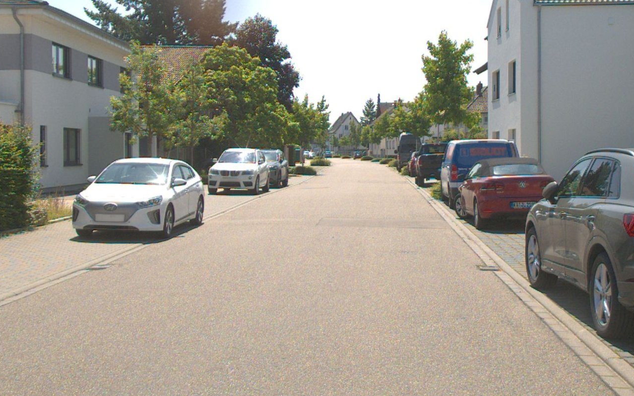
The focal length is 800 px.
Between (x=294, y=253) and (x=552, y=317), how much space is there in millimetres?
5739

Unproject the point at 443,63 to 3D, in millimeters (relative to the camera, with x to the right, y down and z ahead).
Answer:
(4507, -4564, 28227)

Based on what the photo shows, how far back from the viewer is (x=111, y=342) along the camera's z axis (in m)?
7.14

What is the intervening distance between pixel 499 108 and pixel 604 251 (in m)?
31.7

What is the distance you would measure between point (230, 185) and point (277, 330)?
75.3 feet

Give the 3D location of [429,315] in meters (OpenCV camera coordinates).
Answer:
(1.11, 1.11, 7.92)

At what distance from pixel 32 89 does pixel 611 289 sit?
25678mm

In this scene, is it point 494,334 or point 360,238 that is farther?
point 360,238

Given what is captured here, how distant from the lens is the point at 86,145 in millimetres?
34330

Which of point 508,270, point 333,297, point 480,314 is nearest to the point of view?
point 480,314

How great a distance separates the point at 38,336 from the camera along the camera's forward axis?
24.6 ft

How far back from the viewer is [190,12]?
70104 mm

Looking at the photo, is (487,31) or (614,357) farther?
(487,31)

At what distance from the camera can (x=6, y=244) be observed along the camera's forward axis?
14613 millimetres

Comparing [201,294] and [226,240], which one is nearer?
[201,294]

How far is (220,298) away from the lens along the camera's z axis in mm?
9045

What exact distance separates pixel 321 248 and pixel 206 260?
6.89ft

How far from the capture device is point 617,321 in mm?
6820

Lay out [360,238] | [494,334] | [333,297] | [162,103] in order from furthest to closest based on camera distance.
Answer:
[162,103]
[360,238]
[333,297]
[494,334]

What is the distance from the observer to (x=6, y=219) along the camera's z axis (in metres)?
16.1

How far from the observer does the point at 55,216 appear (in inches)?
751

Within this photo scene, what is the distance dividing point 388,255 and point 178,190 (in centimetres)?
546

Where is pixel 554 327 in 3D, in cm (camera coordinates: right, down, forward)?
(222, 116, 746)
